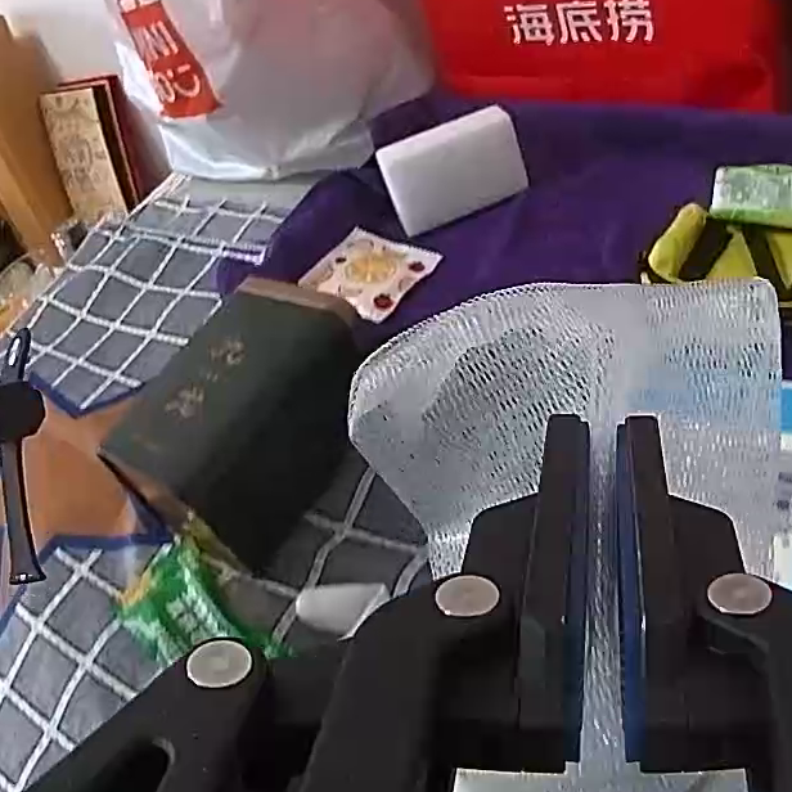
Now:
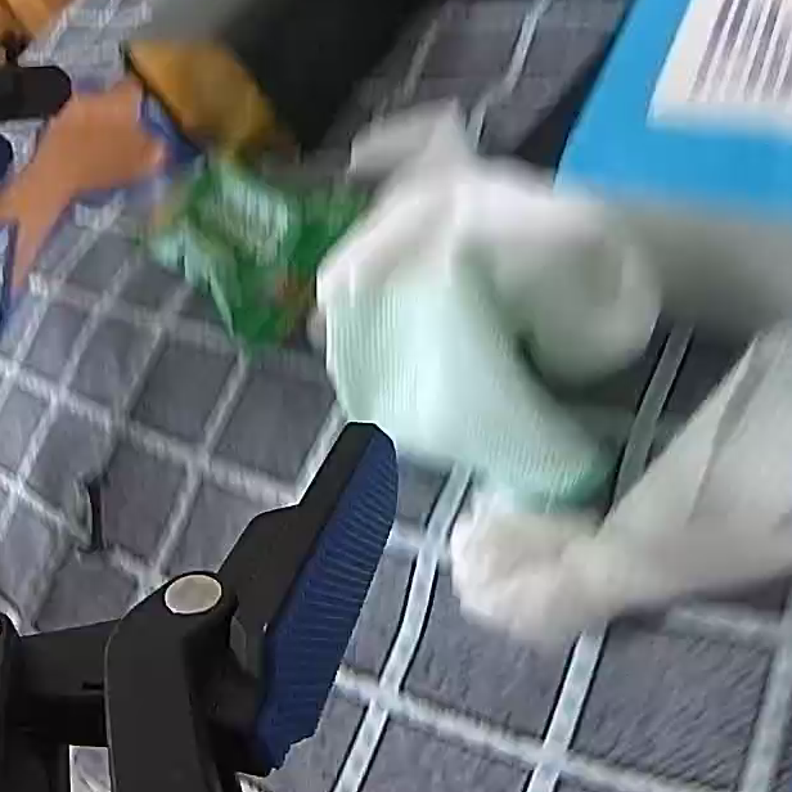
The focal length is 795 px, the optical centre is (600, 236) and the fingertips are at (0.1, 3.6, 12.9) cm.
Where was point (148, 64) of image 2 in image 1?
[118, 466]
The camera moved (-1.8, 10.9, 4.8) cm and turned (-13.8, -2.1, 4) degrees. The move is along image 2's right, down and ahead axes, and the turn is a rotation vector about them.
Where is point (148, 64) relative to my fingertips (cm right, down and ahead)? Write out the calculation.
Same point in image 1: (118, 466)
Lens distortion: too large to triangulate
Depth ≈ 26.5 cm
Right of the camera ≈ -17.4 cm
Down from the camera ≈ -6.6 cm
Offset = (right, down, depth) − fingertips = (-17.4, -6.6, 26.5) − (0.1, 3.6, 12.9) = (-17.5, -10.2, 13.6) cm
Is that point where the fingertips would close? no
